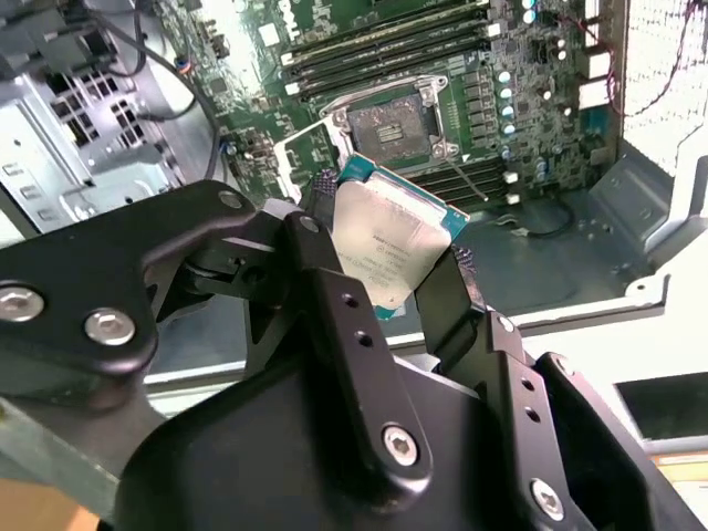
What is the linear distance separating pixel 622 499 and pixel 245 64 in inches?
13.69

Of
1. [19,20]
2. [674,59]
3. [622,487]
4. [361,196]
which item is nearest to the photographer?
[622,487]

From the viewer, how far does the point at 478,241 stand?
14.44 inches

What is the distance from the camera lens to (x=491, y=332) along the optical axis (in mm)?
114

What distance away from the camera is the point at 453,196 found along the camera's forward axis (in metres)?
0.39

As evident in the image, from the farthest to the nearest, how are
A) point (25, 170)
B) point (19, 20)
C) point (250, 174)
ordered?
1. point (250, 174)
2. point (25, 170)
3. point (19, 20)

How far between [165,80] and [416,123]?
20.9 centimetres

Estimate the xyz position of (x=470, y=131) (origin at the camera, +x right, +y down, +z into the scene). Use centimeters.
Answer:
(9.5, -10.7, 35.3)

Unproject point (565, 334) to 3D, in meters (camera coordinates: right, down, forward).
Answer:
(0.134, 0.045, 0.273)

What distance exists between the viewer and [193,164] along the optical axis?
1.318 feet

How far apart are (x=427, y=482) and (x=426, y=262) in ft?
0.32

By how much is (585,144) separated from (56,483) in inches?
15.13

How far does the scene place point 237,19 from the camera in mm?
317

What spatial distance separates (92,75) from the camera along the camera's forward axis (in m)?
0.33

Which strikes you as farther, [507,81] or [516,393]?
[507,81]

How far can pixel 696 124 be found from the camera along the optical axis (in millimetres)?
222

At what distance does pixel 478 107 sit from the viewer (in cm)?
33.8

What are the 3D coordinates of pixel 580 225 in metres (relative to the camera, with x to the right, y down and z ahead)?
(0.175, -0.029, 0.335)

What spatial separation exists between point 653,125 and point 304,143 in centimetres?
24.7

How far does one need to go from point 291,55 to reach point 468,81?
0.435 feet

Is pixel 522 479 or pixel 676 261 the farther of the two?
pixel 676 261

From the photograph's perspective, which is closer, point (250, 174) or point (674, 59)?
point (674, 59)

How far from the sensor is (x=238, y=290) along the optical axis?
10.4cm
